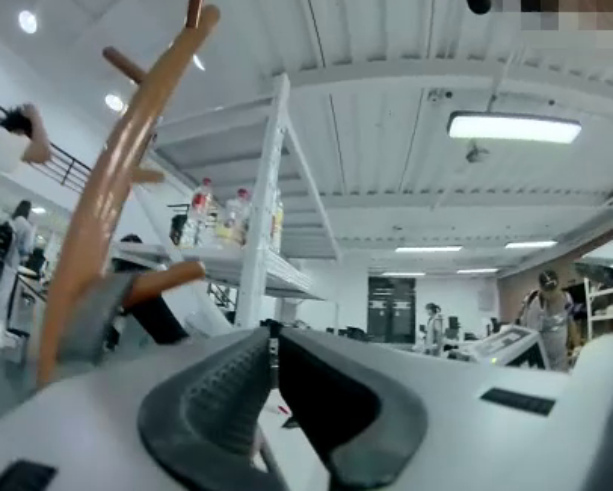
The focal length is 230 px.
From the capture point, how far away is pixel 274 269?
0.550 m

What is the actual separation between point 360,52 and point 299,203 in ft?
3.894

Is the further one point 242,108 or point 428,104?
point 428,104

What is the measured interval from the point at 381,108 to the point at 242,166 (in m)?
1.524

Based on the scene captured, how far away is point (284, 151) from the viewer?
77.0 centimetres

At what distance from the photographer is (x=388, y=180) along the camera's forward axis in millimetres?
2905

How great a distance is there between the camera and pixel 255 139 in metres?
0.723

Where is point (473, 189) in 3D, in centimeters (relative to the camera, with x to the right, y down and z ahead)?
(244.7, -75.3, 292.8)

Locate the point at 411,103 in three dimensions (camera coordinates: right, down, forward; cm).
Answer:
(92.3, -117.5, 165.8)

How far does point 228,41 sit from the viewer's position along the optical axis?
1161 mm

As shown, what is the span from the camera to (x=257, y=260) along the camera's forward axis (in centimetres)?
45.1

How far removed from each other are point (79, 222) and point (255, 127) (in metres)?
0.662

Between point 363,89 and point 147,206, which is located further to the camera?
point 363,89

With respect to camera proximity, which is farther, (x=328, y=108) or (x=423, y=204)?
(x=423, y=204)

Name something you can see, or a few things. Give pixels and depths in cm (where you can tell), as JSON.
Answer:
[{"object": "rack", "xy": [120, 179], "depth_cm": 14.0}, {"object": "grey strap", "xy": [104, 310]}]

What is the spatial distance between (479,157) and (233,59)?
2158 millimetres

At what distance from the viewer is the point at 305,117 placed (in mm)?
1917

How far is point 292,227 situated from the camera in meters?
1.573
